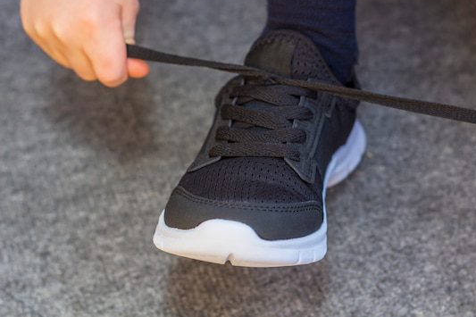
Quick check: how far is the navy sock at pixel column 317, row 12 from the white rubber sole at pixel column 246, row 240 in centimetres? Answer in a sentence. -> They're about 14 centimetres apart.
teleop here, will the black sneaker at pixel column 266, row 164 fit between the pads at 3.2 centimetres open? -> no
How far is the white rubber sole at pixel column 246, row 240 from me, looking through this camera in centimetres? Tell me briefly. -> 48 centimetres, roughly.
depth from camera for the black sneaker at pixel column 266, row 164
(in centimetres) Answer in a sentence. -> The camera is 51 centimetres from the black sneaker at pixel column 266, row 164.
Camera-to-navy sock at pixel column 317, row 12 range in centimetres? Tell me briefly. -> Close to 54 centimetres.
